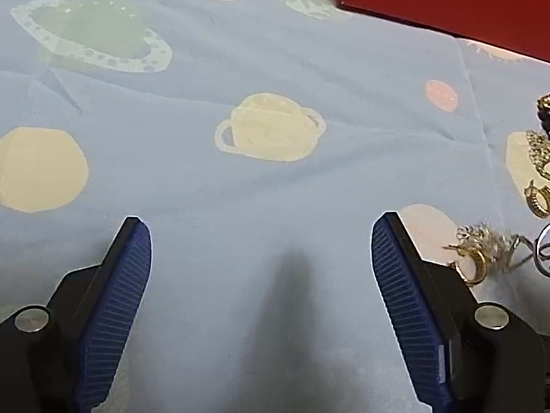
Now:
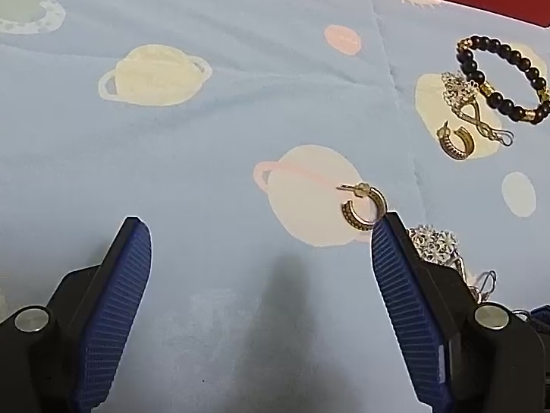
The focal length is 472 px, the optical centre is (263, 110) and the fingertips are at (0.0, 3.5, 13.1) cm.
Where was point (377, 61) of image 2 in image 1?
[471, 118]
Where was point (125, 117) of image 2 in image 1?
[245, 171]
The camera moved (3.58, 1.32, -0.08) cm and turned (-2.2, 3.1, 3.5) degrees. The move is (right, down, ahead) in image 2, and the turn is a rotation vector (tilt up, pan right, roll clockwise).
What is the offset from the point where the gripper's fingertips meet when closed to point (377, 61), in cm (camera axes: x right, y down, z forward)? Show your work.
Match in image 1: (471, 118)
Lens distortion: too large to triangulate
Depth ≈ 22.3 cm
Right of the camera = (x - centre x) · depth / focal length = (377 - 263) · 22.3 / 472 = 5.4 cm
Down from the camera = (y - centre y) · depth / focal length = (61 - 110) · 22.3 / 472 = -2.3 cm
From the fingertips = (right, down, depth) - fingertips = (5.4, -2.3, 22.3) - (0.0, 3.5, 13.1) = (5.4, -5.8, 9.2) cm
Between the fingers? no
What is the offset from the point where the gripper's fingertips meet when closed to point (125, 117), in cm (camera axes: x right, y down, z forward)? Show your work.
Match in image 1: (245, 171)
Lens distortion: small
Without the rotation = (245, 171) rotated by (2.2, -3.1, -3.5) degrees = (223, 155)
Parallax in x = 223 - 125 = 98 px
Pixels from centre = 223 - 263 = -40 px
Depth = (focal length · move right - pixels from centre · move ahead) / parallax = (472 · 3.58 - (-40) · (-0.08)) / 98 = (1689.76 - 3.2) / 98 = 1686.56 / 98 = 17.2 cm
Right of the camera ≈ -5.2 cm
Down from the camera ≈ 0.3 cm
From the fingertips = (right, down, depth) - fingertips = (-5.2, 0.3, 17.2) - (0.0, 3.5, 13.1) = (-5.2, -3.2, 4.1) cm
Between the fingers? no
